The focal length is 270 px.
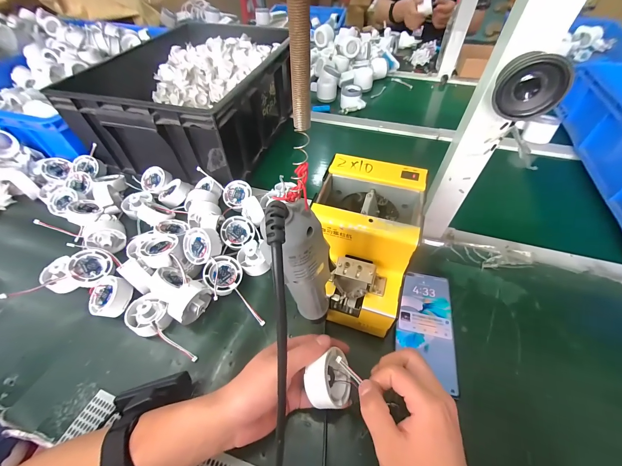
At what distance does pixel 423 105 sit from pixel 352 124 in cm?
44.9

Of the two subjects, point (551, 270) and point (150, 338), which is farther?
point (551, 270)

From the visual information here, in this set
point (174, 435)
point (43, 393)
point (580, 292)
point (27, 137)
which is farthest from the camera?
point (27, 137)

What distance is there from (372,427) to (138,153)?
62.5 centimetres

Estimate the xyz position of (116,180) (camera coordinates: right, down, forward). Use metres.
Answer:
(-0.384, -0.104, 0.527)

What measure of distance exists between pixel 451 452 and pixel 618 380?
285 mm

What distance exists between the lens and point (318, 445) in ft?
0.947

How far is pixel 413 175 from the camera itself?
0.334m

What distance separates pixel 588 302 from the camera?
37.9 centimetres

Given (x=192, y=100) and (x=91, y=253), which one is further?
(x=192, y=100)

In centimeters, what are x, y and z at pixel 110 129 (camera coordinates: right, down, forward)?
(-37.8, -19.5, 50.2)

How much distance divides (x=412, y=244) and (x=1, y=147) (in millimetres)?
832

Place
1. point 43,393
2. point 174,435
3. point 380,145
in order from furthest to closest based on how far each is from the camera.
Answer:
point 380,145
point 43,393
point 174,435

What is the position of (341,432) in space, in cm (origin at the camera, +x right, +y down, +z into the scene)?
(3.3, 22.0, 29.4)

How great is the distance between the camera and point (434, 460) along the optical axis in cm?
20.0

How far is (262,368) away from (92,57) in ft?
2.916

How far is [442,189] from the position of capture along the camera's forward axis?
0.368 metres

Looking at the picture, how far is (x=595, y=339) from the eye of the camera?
350 millimetres

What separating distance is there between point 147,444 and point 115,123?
497 millimetres

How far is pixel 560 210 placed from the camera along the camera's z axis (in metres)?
0.639

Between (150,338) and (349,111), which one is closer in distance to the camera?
(150,338)

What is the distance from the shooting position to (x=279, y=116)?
2.266ft

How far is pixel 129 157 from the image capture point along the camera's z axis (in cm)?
54.9
